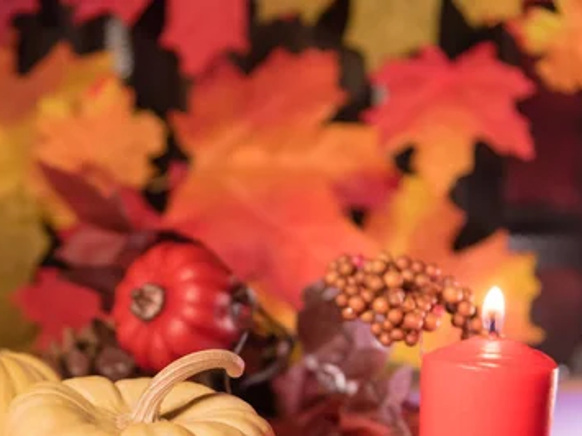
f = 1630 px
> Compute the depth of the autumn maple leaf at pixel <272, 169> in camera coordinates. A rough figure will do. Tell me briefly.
About 85 cm.
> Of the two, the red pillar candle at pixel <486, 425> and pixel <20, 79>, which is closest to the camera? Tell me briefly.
The red pillar candle at pixel <486, 425> is the nearer one.
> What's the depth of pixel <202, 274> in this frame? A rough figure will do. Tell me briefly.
Looks like 73 cm.
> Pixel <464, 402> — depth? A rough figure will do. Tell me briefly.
About 64 cm from the camera.
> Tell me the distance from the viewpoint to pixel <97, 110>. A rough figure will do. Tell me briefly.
I'd say 84 cm.
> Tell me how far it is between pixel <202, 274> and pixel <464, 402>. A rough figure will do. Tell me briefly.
About 15 cm.
